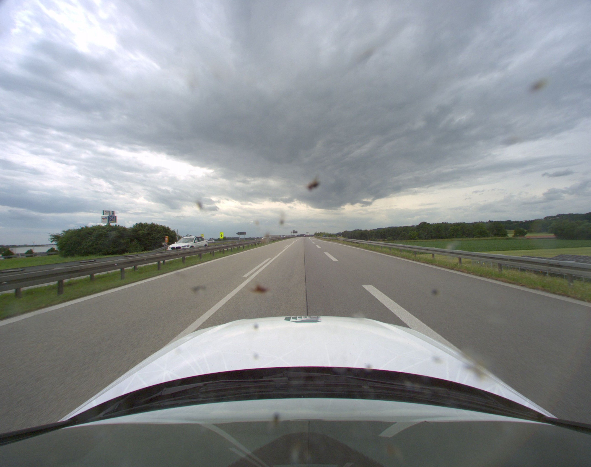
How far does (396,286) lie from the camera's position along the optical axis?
618 centimetres

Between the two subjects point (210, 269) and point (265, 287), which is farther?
point (210, 269)

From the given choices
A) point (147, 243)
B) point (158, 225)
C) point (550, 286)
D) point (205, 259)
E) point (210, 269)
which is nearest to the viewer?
point (550, 286)

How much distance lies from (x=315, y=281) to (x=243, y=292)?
91.2 inches

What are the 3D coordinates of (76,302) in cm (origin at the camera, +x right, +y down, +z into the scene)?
(-520, 162, 516)

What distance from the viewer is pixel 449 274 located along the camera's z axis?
797 cm

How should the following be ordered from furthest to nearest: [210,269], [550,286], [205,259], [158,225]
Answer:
[158,225]
[205,259]
[210,269]
[550,286]

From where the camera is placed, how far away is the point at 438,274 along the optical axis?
782 cm

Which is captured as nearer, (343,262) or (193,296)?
(193,296)

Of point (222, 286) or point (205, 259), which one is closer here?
point (222, 286)

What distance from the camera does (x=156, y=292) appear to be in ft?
19.6

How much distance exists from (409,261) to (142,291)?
11.4 meters

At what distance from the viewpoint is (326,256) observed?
1486 centimetres

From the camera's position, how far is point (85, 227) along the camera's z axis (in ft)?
122

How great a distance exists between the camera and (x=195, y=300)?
5133 mm

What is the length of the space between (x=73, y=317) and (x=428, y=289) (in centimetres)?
787

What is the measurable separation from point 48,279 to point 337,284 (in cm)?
730

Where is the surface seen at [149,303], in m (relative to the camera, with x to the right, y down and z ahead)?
(-3.36, 1.58, 4.96)

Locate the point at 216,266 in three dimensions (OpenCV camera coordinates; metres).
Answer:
(-4.00, 1.64, 10.65)

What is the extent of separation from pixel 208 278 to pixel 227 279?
793mm

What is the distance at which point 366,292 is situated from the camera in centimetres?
563

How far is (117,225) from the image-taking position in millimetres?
39122

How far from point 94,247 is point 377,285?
4734cm
